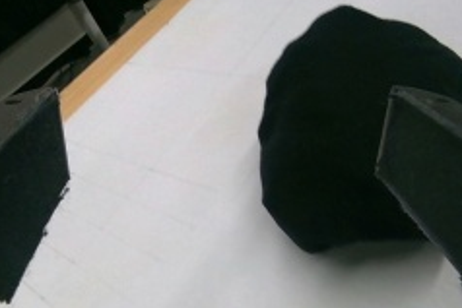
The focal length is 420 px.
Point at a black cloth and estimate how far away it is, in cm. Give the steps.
Pixel: (360, 53)
Endpoints: (289, 237), (427, 35)
Span in the image = √((427 − 289)² + (237 − 35)²) = 245 px
Real span ≈ 13.1 cm
Depth = focal length × real span ÷ span in the image = 420 × 13.1 ÷ 245 = 22.5 cm
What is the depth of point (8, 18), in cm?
167.0
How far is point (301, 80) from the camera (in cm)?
22.3
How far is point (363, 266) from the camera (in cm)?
22.0
